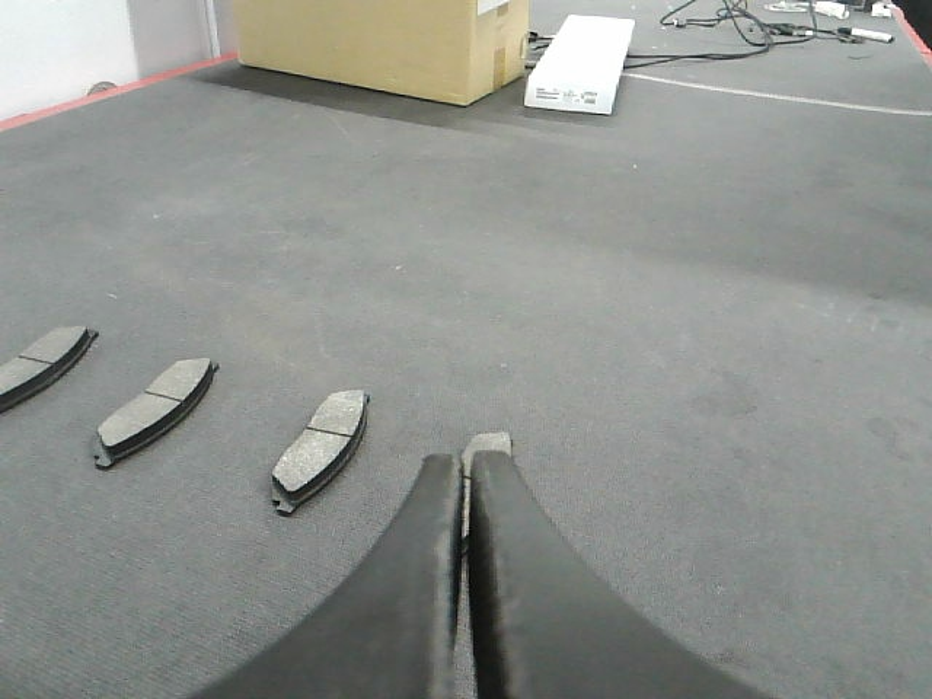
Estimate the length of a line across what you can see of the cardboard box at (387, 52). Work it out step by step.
Physical size ≈ 50.0 cm
Endpoints: (239, 52), (523, 52)
Apparent size = 523 − 239 = 284 px
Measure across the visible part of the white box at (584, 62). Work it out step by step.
Physical size ≈ 13.8 cm
Endpoints: (540, 58), (621, 67)
Apparent size = √((621 − 540)² + (67 − 58)²) = 81 px
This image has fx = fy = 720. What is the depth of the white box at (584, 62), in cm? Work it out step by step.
Distance from the camera = focal length × physical size ÷ apparent size = 720 × 13.8 ÷ 81 = 122.7 cm
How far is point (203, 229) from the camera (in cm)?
74.4
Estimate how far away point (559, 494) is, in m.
0.453
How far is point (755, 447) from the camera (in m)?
0.495
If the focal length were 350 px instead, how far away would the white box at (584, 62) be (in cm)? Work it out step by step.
Distance from the camera = focal length × physical size ÷ apparent size = 350 × 13.8 ÷ 81 = 59.6 cm
